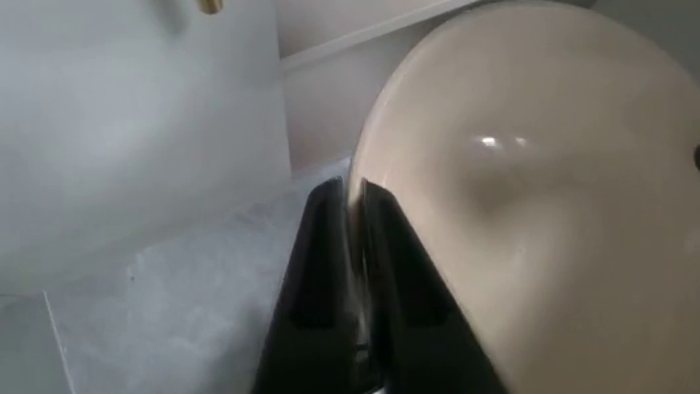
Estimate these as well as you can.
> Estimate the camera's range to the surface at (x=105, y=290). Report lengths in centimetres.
I'd estimate 66.7 cm.
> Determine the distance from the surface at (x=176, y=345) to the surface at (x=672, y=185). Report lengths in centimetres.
68.5 cm
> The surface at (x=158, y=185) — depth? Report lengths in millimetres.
Around 416 mm.
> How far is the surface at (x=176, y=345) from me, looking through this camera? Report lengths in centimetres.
Roughly 67.4 cm.
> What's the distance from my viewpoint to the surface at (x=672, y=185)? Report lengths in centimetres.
The depth is 17.4 cm.
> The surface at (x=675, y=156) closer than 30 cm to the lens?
yes
